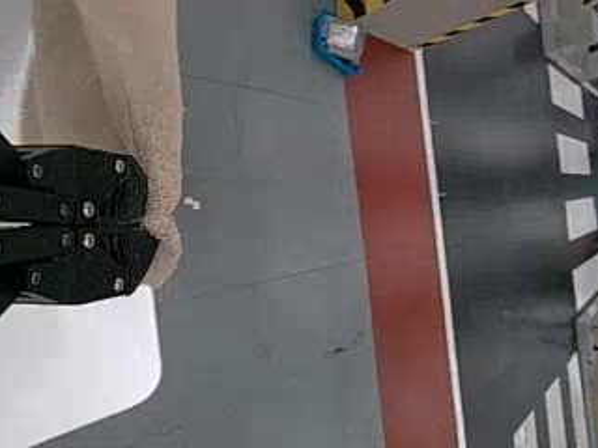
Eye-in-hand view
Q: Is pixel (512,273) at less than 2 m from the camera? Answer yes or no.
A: no
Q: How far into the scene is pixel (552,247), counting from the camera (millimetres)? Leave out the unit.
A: 4895
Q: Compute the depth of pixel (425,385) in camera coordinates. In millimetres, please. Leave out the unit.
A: 2564
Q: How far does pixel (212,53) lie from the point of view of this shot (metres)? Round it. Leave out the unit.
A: 1.62
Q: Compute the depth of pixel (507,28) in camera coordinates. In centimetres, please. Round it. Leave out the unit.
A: 445
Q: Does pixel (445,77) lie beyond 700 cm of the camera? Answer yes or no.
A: no
